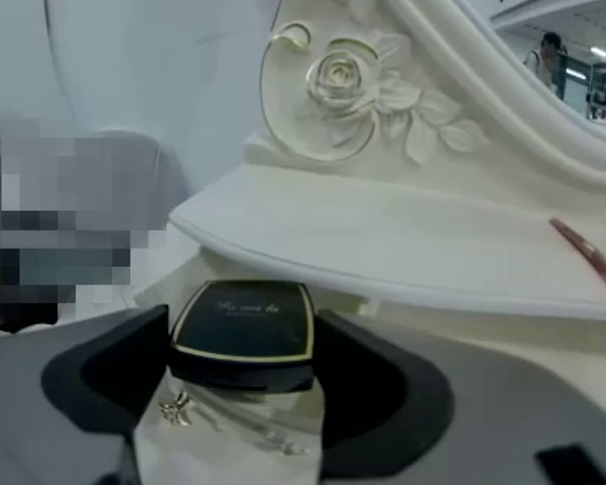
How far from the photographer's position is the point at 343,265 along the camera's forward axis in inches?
5.51

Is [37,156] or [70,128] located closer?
[37,156]

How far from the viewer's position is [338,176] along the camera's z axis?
23.3 cm

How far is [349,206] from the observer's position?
0.631ft

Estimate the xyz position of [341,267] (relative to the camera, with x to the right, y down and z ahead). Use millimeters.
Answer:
(23, 15, 139)

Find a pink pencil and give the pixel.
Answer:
(590, 258)

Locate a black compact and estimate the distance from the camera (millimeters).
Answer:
(241,331), 106 millimeters

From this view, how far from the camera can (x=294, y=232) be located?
16.4 centimetres

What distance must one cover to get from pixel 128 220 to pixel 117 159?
0.459 ft

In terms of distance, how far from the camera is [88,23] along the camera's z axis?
20.0 centimetres

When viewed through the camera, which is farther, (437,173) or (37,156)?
(37,156)

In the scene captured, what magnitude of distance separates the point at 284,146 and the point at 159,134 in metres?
0.272

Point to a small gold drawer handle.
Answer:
(182, 409)

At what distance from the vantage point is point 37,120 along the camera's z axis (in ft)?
0.991

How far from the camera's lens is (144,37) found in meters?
0.213

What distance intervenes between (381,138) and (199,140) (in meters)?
0.267

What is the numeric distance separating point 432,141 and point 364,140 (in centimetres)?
6.1

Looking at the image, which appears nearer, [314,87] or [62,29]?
[314,87]

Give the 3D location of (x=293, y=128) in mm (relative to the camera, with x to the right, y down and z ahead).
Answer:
(-6, -115, 214)

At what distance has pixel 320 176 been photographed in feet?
0.771
